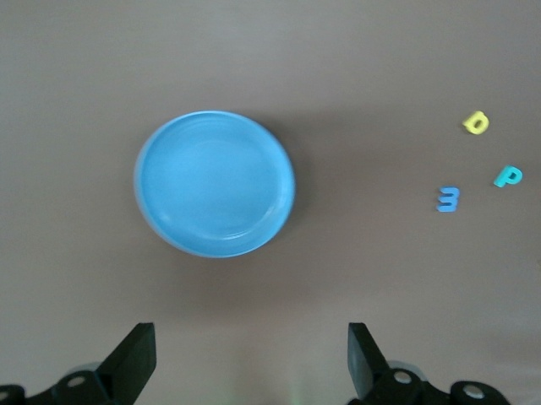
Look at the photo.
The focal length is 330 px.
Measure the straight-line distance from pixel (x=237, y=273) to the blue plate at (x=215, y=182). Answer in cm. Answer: 14.8 centimetres
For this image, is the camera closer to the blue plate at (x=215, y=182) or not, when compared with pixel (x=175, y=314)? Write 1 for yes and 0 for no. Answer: 1
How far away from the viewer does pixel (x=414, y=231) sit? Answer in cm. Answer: 47.7 centimetres
